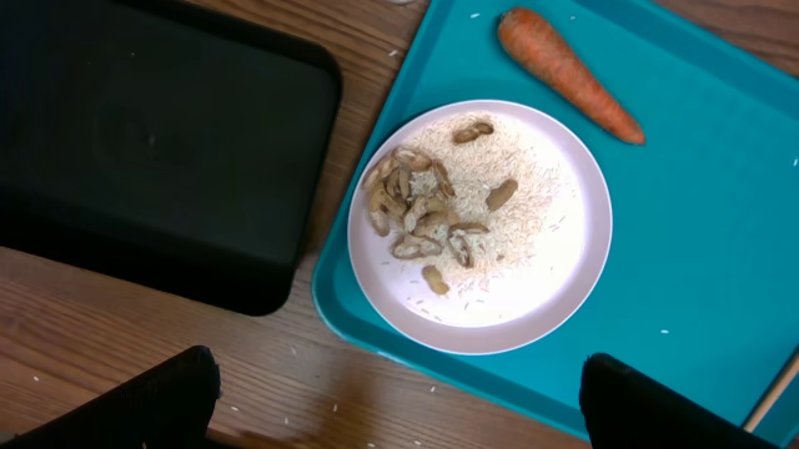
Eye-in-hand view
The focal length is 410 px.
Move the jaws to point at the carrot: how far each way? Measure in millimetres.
83 right, 63 up
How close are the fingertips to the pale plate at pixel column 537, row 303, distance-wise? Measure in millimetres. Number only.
244
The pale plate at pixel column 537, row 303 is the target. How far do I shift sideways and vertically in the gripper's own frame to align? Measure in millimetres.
106 right, 120 down
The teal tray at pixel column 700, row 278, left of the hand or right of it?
right
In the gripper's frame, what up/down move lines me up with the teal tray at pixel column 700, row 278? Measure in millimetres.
103 down
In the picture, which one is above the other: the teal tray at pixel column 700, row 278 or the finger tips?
the teal tray at pixel column 700, row 278
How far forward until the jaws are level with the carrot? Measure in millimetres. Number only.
204
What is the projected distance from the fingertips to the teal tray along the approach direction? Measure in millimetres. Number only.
193
